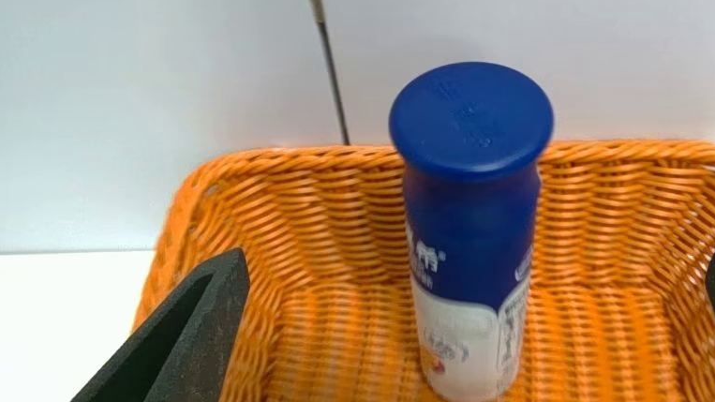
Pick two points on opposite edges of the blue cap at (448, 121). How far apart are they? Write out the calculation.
True size ≈ 5.1 cm
Opposite edges: (389, 121), (552, 121)
Apparent size = 552 - 389 = 163 px
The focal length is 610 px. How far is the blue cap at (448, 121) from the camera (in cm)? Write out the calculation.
Depth = focal length × true size / apparent size = 610 × 5.1 / 163 = 19.1 cm
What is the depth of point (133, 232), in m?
0.396
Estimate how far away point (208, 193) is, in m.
0.324
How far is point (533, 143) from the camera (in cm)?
18.2
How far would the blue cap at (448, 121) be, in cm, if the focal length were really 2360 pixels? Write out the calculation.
Depth = focal length × true size / apparent size = 2360 × 5.1 / 163 = 73.8 cm
